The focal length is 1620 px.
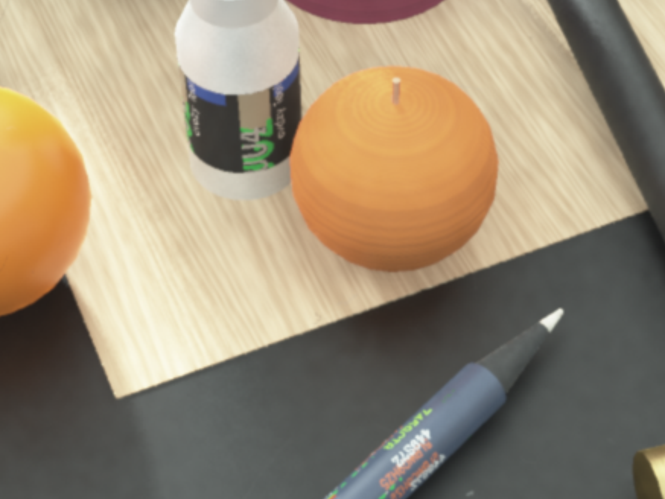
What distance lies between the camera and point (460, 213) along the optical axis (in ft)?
1.750

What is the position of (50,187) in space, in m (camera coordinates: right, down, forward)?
(-0.091, -0.020, 0.520)

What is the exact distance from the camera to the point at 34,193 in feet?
1.691

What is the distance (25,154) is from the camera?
0.517 m

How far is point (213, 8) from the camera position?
1.731 ft

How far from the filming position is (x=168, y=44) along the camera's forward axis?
2.111ft

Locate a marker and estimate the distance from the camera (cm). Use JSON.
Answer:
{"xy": [411, 454], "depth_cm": 50.6}

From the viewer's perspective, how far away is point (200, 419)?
1.753 feet

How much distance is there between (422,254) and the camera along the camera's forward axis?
0.539 metres

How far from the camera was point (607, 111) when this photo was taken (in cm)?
59.7

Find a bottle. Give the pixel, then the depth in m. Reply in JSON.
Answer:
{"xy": [239, 72], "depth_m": 0.541}
